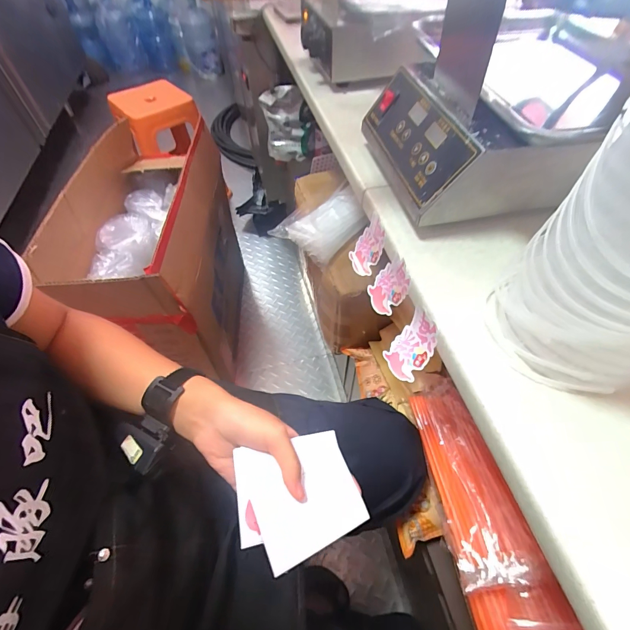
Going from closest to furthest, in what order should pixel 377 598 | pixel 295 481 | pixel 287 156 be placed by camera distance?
pixel 295 481
pixel 377 598
pixel 287 156

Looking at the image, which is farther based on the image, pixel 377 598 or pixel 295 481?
pixel 377 598

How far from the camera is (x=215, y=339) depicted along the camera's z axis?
0.900 meters

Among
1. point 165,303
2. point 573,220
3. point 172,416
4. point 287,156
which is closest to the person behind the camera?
point 573,220

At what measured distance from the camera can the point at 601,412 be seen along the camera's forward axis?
268mm

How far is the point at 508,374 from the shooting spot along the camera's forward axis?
0.924 ft

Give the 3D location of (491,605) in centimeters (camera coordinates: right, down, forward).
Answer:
(20.1, 33.0, 37.9)

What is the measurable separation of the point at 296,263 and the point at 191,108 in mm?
728

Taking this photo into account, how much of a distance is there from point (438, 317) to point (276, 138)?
3.440 feet

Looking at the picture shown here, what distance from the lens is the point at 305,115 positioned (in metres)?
1.041

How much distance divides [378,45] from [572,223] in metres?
0.496

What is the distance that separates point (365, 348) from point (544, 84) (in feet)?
1.834

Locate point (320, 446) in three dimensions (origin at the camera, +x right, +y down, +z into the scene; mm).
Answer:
(5, 131, 333)

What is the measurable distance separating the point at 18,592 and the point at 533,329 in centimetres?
40.5

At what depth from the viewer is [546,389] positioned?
0.904ft

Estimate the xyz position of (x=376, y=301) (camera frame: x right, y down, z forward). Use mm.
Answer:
(78, -17, 424)

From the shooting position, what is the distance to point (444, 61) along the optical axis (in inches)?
14.59

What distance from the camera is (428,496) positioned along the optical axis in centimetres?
53.3

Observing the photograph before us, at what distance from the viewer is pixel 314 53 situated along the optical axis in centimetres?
61.7

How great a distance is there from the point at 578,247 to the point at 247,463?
1.005 ft

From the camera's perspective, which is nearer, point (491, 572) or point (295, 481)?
point (295, 481)

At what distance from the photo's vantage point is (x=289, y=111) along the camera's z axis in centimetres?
104.4

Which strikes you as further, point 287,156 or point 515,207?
point 287,156
